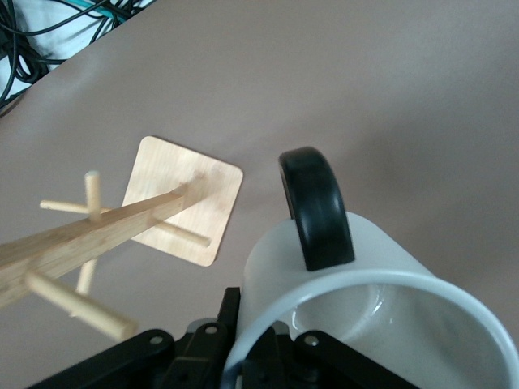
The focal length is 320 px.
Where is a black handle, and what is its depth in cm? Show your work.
Location: (318, 207)
Edges: (302, 147), (331, 267)
Size in the image = sqrt((331 - 302)**2 + (267 - 147)**2) = 123 px
Physical size ~ 4.2 cm
Distance = focal length * physical size / size in the image = 320 * 4.2 / 123 = 10.9 cm
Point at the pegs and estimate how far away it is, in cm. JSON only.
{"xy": [94, 194], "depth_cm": 25.1}
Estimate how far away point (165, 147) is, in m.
0.47
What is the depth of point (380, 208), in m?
0.46
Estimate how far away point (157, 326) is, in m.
0.51
